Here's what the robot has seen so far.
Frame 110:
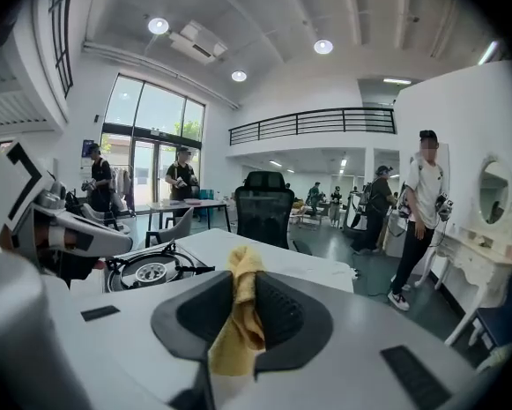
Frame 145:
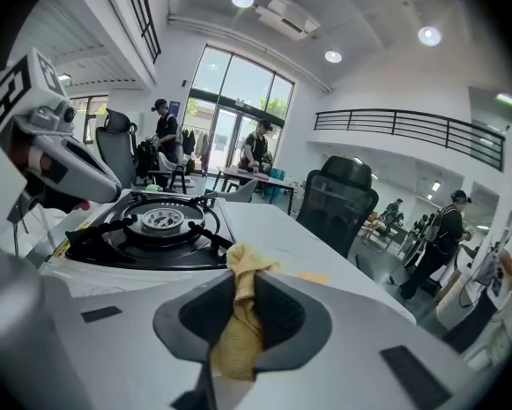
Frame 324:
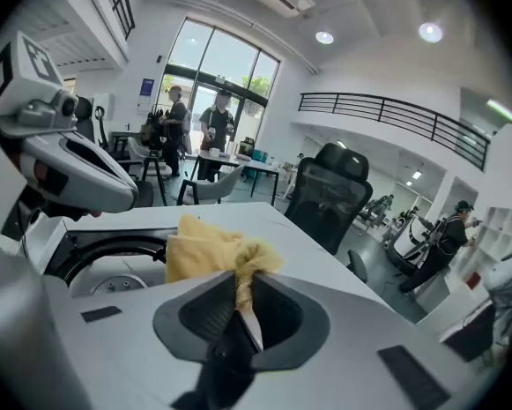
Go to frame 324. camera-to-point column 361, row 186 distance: 2.4 feet
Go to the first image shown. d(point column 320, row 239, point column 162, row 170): 16.4 feet
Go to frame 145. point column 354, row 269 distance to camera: 1.1 feet
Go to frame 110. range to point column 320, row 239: 9.0 feet
